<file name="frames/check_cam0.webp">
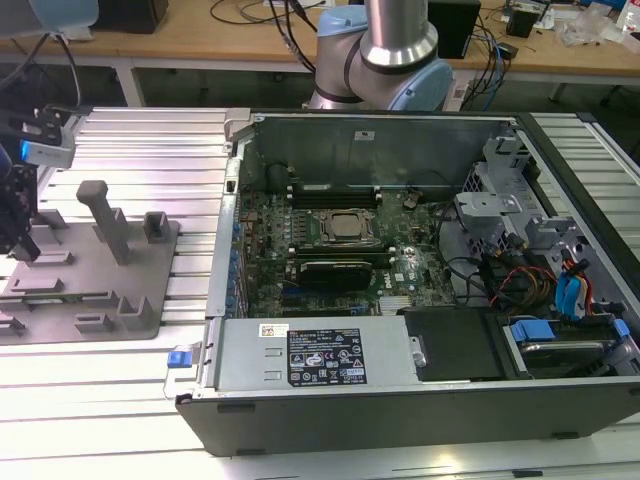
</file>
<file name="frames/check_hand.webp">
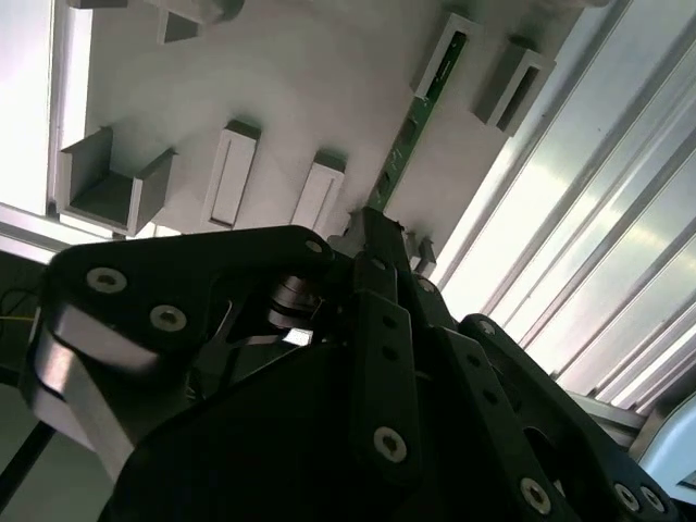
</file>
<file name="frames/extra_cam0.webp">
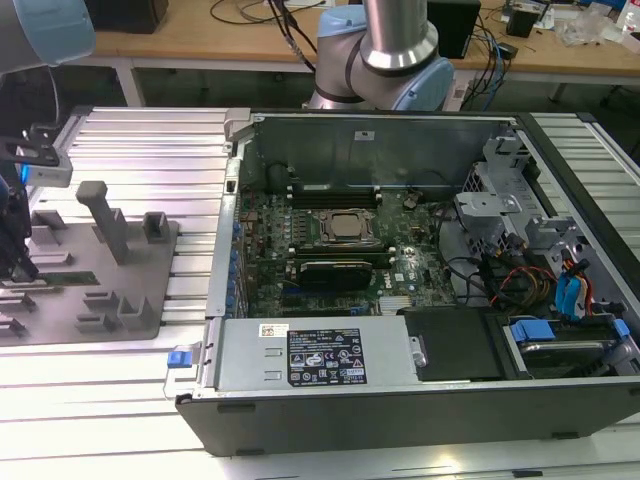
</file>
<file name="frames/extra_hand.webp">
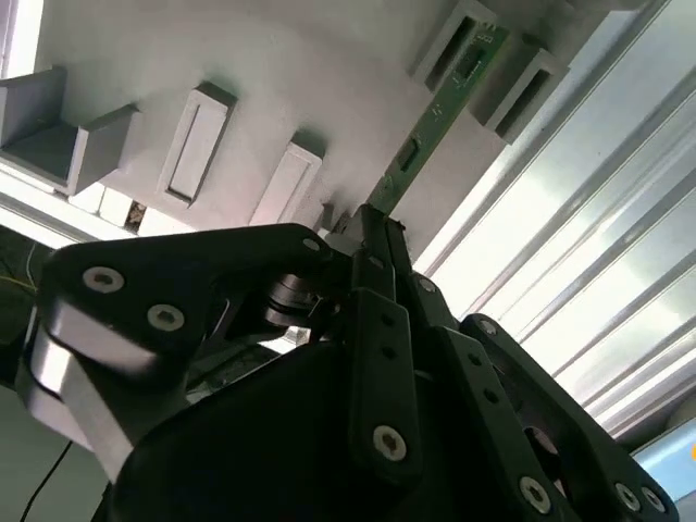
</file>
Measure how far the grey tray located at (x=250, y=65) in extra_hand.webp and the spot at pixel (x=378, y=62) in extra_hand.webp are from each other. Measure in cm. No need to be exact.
approx. 6 cm

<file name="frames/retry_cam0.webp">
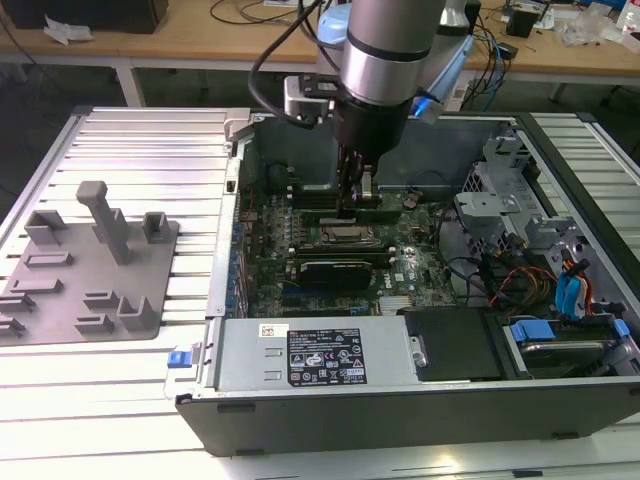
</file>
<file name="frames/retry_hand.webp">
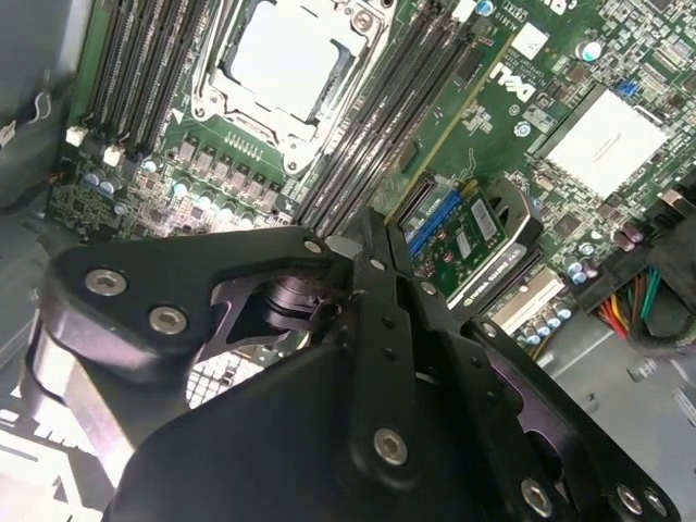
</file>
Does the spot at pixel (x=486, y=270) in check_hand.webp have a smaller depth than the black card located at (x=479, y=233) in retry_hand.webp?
nope

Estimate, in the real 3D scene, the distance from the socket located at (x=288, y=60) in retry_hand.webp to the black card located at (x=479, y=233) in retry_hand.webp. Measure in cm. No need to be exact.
approx. 12 cm

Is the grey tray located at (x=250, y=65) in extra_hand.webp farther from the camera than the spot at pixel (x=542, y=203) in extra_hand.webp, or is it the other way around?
the spot at pixel (x=542, y=203) in extra_hand.webp

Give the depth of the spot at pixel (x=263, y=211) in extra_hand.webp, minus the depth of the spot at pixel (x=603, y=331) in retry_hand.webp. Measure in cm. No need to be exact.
-5 cm

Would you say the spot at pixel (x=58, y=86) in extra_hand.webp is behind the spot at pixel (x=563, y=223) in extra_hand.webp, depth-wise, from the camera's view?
nope

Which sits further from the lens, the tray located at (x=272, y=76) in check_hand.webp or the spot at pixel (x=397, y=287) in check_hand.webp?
the tray located at (x=272, y=76) in check_hand.webp

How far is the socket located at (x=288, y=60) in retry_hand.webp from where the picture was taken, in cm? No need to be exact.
approx. 21 cm

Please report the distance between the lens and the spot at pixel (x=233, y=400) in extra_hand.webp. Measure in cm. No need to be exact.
approx. 7 cm

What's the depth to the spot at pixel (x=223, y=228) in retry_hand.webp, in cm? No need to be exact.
approx. 27 cm

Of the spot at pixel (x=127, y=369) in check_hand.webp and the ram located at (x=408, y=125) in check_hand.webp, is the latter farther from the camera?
yep

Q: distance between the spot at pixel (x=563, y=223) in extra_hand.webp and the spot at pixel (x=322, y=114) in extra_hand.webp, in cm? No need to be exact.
approx. 14 cm

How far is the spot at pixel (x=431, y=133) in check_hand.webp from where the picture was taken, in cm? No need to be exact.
approx. 22 cm

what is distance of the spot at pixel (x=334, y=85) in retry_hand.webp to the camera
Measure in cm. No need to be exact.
approx. 21 cm

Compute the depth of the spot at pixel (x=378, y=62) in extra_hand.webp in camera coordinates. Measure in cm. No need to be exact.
approx. 19 cm

